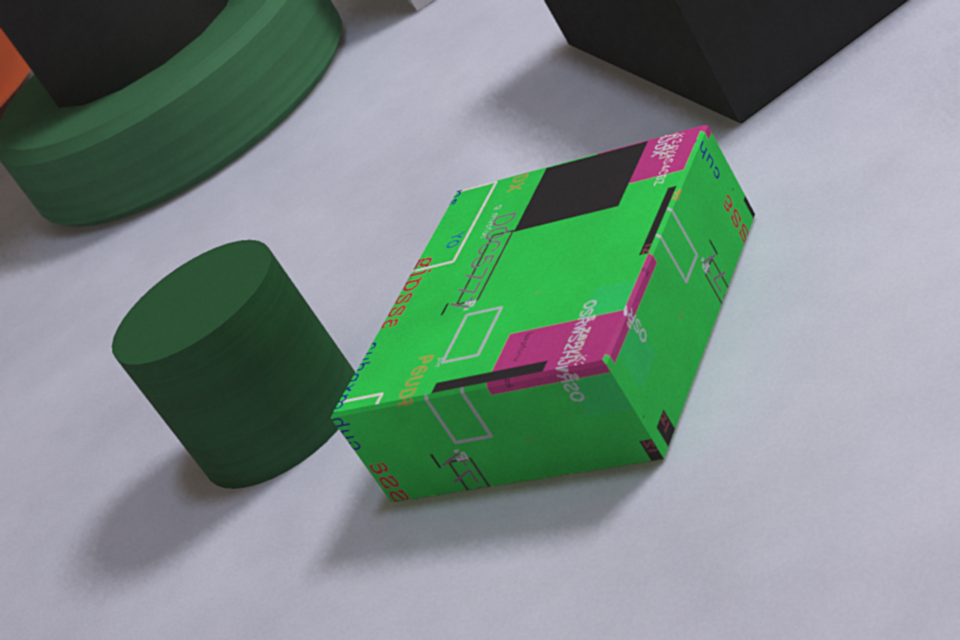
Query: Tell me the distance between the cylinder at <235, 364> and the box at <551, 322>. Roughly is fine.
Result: 4 inches
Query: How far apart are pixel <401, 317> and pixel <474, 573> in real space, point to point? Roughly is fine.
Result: 3 inches
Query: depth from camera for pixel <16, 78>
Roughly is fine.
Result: 32 inches
